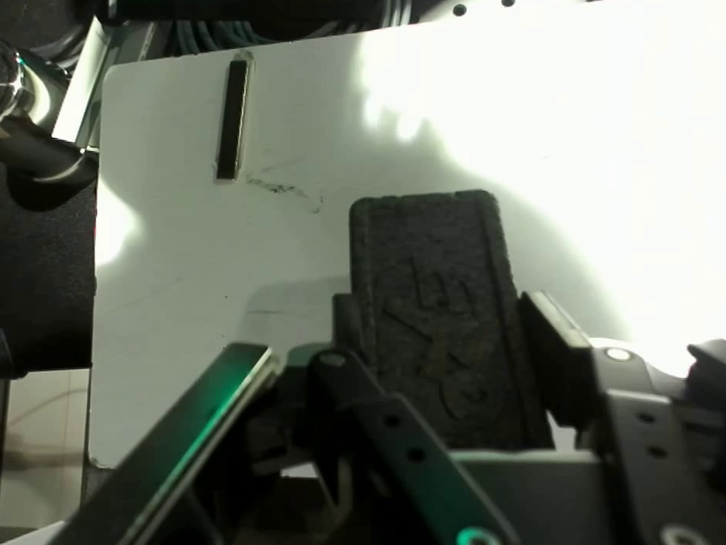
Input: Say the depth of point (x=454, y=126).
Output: 25.6 cm
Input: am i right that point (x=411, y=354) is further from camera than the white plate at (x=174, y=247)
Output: No
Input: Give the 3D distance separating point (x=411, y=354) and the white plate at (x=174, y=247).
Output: 16.7 cm
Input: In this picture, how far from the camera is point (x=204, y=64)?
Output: 28.2 cm
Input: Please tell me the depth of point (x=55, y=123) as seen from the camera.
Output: 31.2 cm
